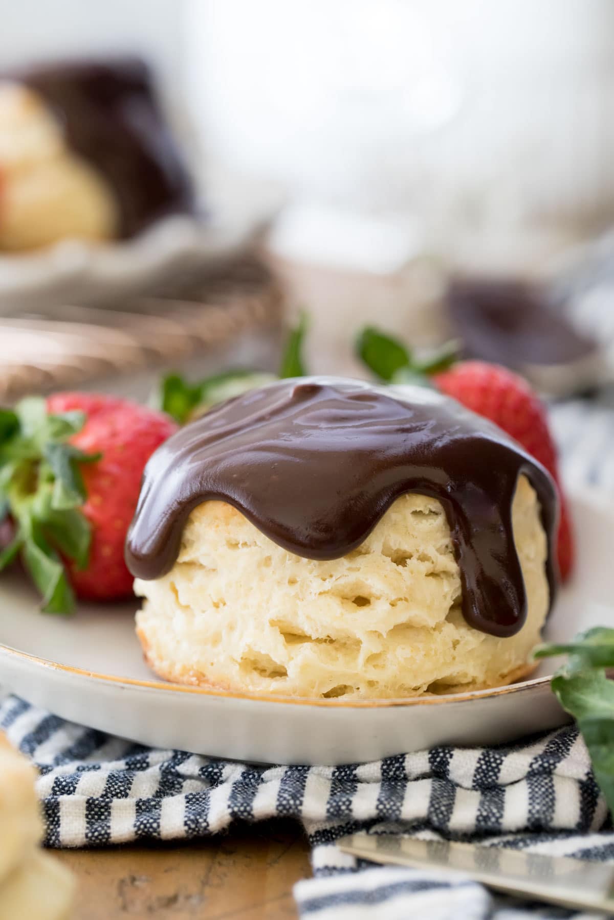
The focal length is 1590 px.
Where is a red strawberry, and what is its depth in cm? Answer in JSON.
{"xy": [481, 399], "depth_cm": 28.9}
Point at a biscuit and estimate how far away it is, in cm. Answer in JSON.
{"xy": [334, 609], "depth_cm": 23.3}
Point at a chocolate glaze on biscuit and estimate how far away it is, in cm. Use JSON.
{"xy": [351, 480], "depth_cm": 23.0}
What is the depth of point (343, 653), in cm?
23.5
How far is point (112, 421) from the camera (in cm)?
28.0
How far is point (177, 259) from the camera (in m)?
0.425
